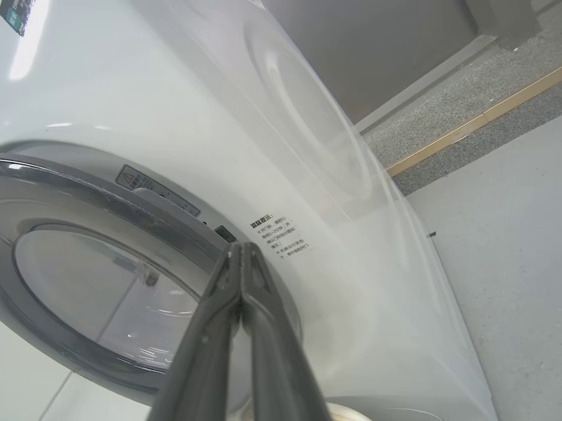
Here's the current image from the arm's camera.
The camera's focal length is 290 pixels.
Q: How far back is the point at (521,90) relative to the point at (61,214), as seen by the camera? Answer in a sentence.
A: Depth difference is 51.4 centimetres.
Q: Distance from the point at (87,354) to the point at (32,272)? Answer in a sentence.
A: I'd say 17.7 centimetres.
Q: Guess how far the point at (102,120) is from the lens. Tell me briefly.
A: Approximately 20.4 centimetres.
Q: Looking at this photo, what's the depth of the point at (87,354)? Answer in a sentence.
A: It's about 44.7 centimetres away.
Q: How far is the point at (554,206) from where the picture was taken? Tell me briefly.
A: Close to 62.1 centimetres.
